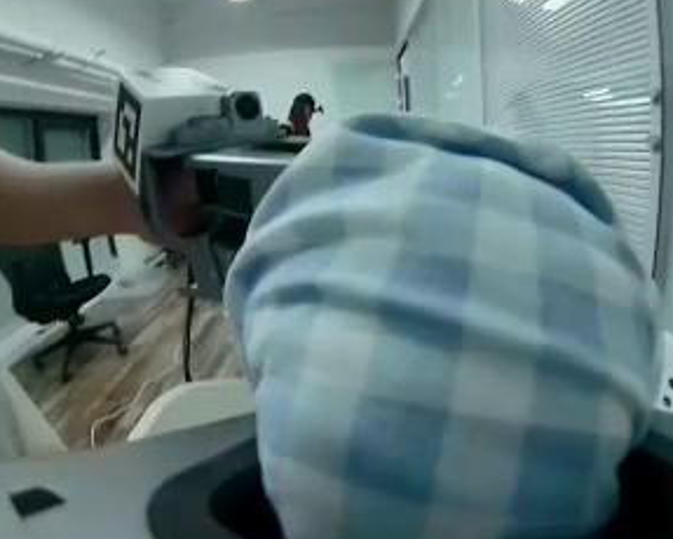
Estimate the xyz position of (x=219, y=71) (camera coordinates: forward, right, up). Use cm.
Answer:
(412.2, -157.9, 237.5)

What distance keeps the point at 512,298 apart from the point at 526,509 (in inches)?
1.75

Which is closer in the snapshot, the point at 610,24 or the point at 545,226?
the point at 545,226

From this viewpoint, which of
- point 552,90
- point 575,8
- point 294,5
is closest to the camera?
point 575,8

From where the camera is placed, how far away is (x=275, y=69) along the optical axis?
4.046 metres

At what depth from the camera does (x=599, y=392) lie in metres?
0.057

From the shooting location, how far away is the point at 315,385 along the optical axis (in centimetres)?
7.2

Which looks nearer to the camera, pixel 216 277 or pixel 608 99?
pixel 216 277

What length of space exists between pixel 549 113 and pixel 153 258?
415.0 centimetres

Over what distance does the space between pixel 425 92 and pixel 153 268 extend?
3.275 m

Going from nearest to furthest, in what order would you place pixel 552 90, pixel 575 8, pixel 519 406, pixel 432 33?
pixel 519 406 < pixel 575 8 < pixel 552 90 < pixel 432 33

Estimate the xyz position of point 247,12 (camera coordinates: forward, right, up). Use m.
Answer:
(3.868, -1.298, 3.086)

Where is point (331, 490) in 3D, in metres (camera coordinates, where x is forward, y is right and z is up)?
(0.069, -0.003, -0.045)

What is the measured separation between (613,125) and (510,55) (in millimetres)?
689

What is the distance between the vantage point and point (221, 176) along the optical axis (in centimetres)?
19.2

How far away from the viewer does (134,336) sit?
255.0 centimetres

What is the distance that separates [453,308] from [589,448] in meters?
0.041

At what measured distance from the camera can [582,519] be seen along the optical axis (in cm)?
5.6

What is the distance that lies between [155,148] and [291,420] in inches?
7.42

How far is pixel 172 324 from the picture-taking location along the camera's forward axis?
2.680 metres

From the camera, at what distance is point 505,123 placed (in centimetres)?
126.9

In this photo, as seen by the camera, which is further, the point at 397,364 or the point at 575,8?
the point at 575,8

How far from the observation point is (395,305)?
6.8 cm
